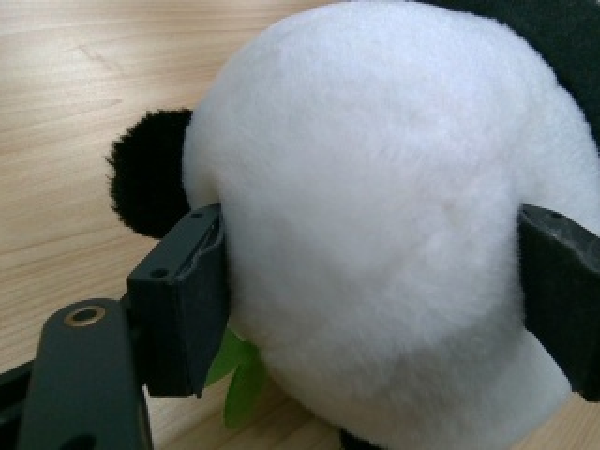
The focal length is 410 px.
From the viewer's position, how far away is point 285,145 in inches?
3.56

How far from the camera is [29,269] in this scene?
5.85 inches

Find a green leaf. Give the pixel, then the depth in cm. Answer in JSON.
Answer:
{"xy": [240, 381], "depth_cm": 12.7}

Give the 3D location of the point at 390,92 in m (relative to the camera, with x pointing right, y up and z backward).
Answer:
(0.019, 0.028, -0.085)

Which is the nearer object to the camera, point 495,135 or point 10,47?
point 495,135

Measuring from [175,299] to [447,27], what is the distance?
0.288 feet

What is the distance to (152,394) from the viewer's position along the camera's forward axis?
76mm

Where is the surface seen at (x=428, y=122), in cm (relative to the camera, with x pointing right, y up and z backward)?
(2.7, 2.1, -8.3)

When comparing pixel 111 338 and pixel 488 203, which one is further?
pixel 488 203

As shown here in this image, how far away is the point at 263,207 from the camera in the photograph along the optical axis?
92mm

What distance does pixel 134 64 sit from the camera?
0.231 metres

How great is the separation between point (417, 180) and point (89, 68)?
20.1cm

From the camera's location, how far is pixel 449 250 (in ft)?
0.286

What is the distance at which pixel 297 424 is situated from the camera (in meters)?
0.137

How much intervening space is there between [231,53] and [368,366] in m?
0.228

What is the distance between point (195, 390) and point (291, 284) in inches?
1.12

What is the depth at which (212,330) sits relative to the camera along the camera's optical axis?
3.39 inches

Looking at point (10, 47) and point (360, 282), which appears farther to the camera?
point (10, 47)
